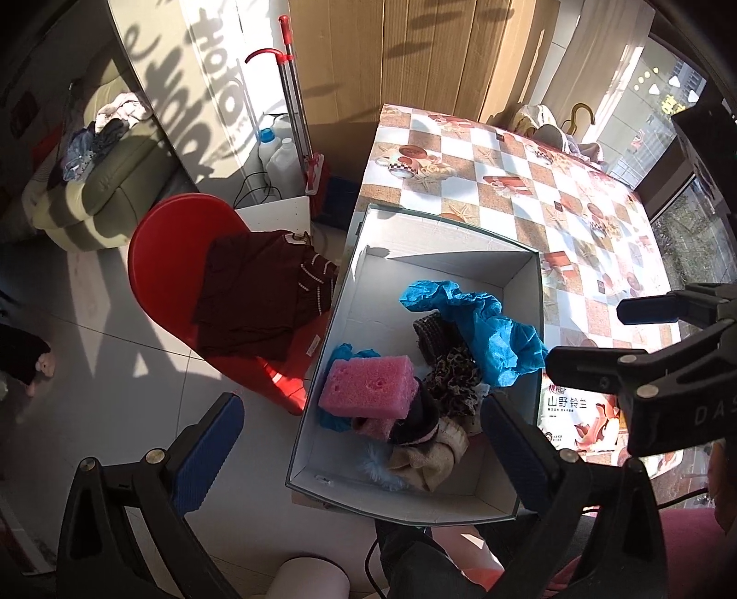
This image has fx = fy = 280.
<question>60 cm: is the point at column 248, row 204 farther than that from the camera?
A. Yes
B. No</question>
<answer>A. Yes</answer>
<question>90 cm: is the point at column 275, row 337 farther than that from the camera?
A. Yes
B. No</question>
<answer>B. No</answer>
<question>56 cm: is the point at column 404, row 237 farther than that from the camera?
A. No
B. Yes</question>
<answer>A. No</answer>
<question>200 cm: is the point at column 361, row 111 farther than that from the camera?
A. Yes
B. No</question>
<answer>B. No</answer>
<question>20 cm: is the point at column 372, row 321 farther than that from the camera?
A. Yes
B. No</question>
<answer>A. Yes</answer>
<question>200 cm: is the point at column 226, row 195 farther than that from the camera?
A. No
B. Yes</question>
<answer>A. No</answer>
